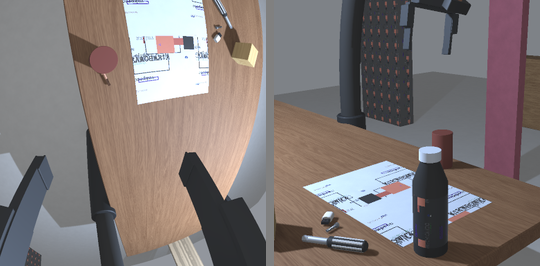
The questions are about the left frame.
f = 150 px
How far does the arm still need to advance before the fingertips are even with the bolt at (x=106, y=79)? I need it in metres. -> 0.234 metres
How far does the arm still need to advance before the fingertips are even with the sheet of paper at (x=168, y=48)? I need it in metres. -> 0.268 metres
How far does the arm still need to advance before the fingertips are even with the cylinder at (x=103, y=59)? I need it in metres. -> 0.166 metres
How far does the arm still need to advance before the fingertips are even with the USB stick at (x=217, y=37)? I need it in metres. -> 0.286 metres
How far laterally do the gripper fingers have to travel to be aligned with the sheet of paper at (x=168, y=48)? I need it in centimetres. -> 12.1 centimetres to the right
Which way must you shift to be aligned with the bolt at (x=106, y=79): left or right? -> left
